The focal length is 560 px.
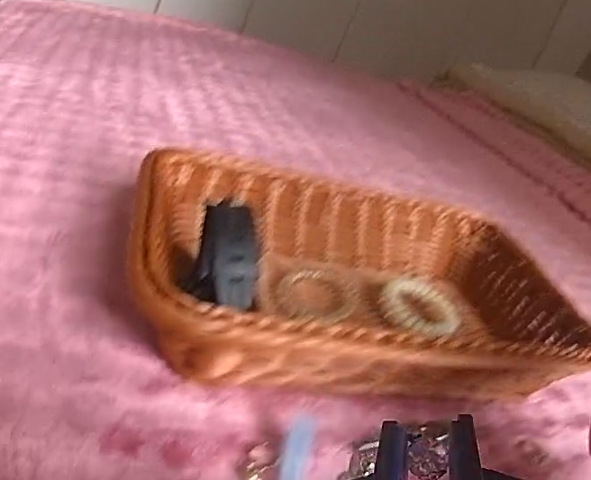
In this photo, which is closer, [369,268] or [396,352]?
[396,352]

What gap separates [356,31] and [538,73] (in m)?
0.893

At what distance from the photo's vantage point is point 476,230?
0.443m

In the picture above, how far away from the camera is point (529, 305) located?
374 mm

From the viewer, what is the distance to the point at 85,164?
0.445 meters

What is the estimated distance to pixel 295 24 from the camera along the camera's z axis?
6.936 ft

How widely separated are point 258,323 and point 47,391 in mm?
106

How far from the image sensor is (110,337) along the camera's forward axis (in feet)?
0.913

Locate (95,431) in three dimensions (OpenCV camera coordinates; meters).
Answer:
(-0.091, 0.079, 0.221)

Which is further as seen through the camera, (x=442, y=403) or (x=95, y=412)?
(x=442, y=403)

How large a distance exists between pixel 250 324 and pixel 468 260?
26.8cm

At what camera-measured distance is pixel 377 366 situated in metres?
0.272

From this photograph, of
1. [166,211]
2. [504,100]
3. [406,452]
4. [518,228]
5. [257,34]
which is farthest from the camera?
[257,34]

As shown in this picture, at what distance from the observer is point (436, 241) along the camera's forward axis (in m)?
0.442

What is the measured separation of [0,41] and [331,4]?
5.297 feet

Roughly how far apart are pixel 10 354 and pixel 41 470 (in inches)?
2.79

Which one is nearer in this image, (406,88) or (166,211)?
(166,211)

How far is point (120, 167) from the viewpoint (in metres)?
0.459

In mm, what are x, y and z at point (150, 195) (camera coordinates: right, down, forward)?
(-81, -25, 303)

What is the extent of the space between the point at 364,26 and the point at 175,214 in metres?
2.036

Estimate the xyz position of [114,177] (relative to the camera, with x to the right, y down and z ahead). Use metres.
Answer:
(-0.151, -0.053, 0.441)

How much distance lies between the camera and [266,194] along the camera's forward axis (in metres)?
0.395

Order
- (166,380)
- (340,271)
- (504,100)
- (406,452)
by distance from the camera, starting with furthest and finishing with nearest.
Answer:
(504,100), (340,271), (166,380), (406,452)
